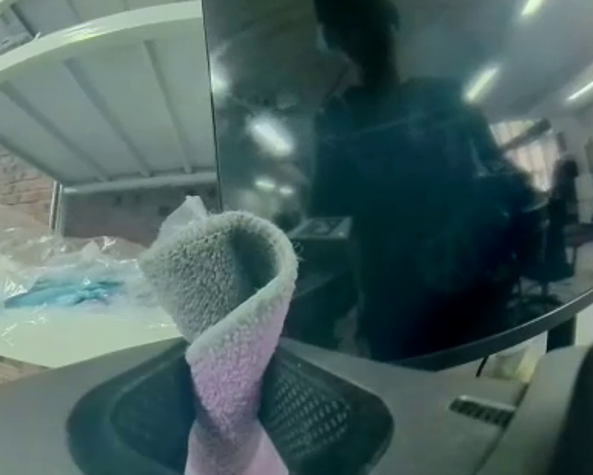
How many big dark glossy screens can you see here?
Just one
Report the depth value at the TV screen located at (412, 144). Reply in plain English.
From the viewpoint of this photo, the TV screen located at (412, 144) is 16.0 centimeters away.
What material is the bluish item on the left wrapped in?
Plastic
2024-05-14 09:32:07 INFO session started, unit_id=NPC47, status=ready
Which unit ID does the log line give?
NPC47
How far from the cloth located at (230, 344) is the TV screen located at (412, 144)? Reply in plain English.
The Euclidean distance from the TV screen located at (412, 144) to the cloth located at (230, 344) measures 17.1 centimeters.
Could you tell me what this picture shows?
A curled fuzzy cloth stands up in front of a dark, reflective screen, with a white rack and a plastic-wrapped bluish item to the left.
